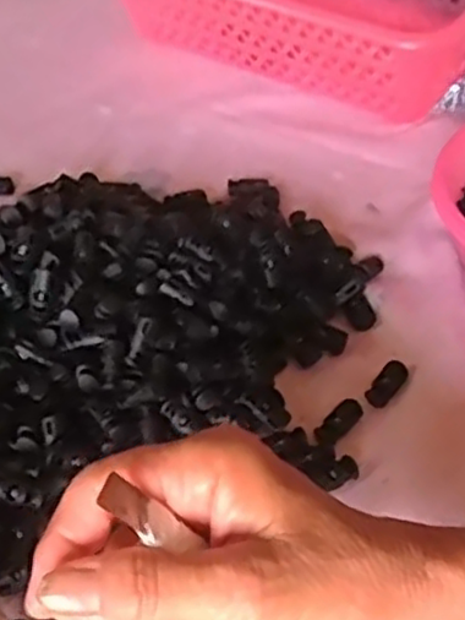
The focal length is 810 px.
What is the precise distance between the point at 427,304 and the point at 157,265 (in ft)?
0.501

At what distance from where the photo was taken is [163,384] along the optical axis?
16.51 inches

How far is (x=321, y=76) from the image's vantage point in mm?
606

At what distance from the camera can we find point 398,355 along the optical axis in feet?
1.447

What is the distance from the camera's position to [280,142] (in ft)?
1.919

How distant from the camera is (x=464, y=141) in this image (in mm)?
510

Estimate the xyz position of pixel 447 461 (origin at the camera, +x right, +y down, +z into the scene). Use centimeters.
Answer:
(10.8, 7.5, 39.5)

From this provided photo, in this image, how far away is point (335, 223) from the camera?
0.525 m

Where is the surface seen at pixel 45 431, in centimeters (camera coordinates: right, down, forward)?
(-8.9, 6.0, 40.4)

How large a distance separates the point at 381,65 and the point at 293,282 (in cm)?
18.5

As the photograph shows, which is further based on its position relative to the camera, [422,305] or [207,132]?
[207,132]

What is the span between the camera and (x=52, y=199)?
1.662 feet

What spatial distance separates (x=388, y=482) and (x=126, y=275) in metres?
0.183

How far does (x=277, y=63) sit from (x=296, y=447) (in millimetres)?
327

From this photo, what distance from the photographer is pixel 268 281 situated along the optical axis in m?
0.462

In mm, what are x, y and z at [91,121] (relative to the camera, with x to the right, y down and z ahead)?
(-94, -125, 619)

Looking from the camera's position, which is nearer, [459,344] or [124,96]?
[459,344]

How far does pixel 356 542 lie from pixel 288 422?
158 millimetres

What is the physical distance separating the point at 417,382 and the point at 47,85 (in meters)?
0.378

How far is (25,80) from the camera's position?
26.14 inches
